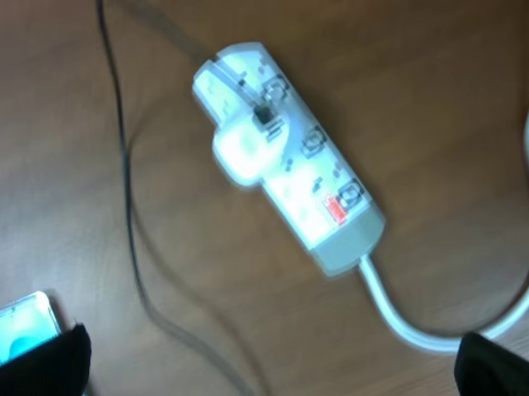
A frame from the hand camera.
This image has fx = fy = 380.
<question>Given the gripper's current pointing direction, how far ahead of the fingertips is the phone seen at <20, 326>?</question>
<answer>About 19.9 centimeters.</answer>
<question>Which direction, left or right, aligns the end effector with the phone seen at <20, 326>?</question>
<answer>Left.</answer>
